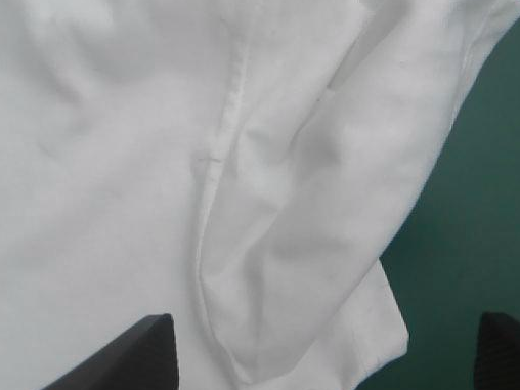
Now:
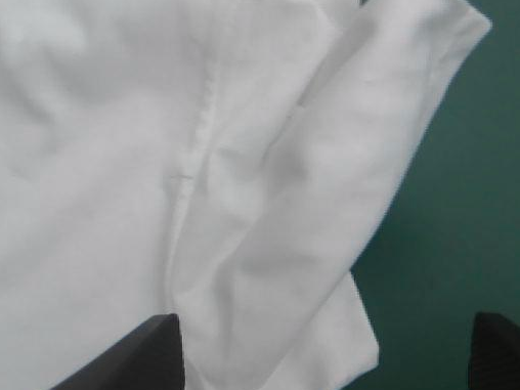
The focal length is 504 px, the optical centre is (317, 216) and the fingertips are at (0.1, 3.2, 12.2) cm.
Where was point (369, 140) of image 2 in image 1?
[402, 124]
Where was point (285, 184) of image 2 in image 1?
[316, 168]
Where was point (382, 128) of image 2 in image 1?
[416, 111]
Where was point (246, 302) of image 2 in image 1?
[276, 286]
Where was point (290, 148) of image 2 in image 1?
[320, 132]
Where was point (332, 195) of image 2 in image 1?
[364, 179]
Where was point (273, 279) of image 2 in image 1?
[304, 264]
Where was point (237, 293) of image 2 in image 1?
[268, 277]
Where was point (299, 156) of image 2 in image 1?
[331, 139]
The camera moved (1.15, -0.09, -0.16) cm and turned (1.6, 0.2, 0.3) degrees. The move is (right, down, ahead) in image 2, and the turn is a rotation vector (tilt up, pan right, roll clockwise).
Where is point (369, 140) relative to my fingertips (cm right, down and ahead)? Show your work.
Match in image 1: (402, 124)
Lens distortion: small
Corrected for the turn = (402, 124) rotated by (-1.6, -0.2, -0.3) degrees = (399, 138)
Parallax in x = 399 − 369 = 30 px
Pixels from centre = 399 − 317 = 82 px
Depth = (focal length × move right − pixels from centre × move ahead) ÷ parallax = (504 × 1.15 − 82 × (-0.16)) ÷ 30 = (579.6 − (-13.12)) ÷ 30 = 592.72 ÷ 30 = 19.8 cm
Right of the camera = (x − centre x) × depth ÷ focal length = (369 − 317) × 19.8 ÷ 504 = 2.0 cm
Down from the camera = (y − centre y) × depth ÷ focal length = (140 − 216) × 19.8 ÷ 504 = -3.0 cm
Offset = (right, down, depth) − fingertips = (2.0, -3.0, 19.8) − (0.1, 3.2, 12.2) = (1.9, -6.2, 7.6) cm
Between the fingers? no
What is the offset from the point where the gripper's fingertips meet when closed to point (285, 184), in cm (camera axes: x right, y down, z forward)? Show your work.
Match in image 1: (316, 168)
Lens distortion: small
Corrected for the turn = (316, 168) rotated by (-1.6, -0.2, -0.3) degrees = (314, 182)
Parallax in x = 314 − 285 = 29 px
Pixels from centre = 314 − 317 = -3 px
Depth = (focal length × move right − pixels from centre × move ahead) ÷ parallax = (504 × 1.15 − (-3) × (-0.16)) ÷ 29 = (579.6 − 0.48) ÷ 29 = 579.12 ÷ 29 = 20.0 cm
Right of the camera = (x − centre x) × depth ÷ focal length = (285 − 317) × 20.0 ÷ 504 = -1.3 cm
Down from the camera = (y − centre y) × depth ÷ focal length = (184 − 216) × 20.0 ÷ 504 = -1.3 cm
Offset = (right, down, depth) − fingertips = (-1.3, -1.3, 20.0) − (0.1, 3.2, 12.2) = (-1.4, -4.5, 7.8) cm
Between the fingers? no
